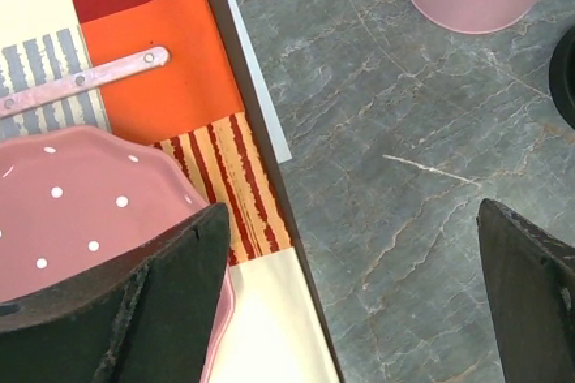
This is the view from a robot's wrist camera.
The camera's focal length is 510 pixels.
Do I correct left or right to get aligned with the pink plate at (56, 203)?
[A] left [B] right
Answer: A
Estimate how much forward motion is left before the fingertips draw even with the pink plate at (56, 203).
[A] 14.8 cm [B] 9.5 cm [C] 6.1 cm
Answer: B
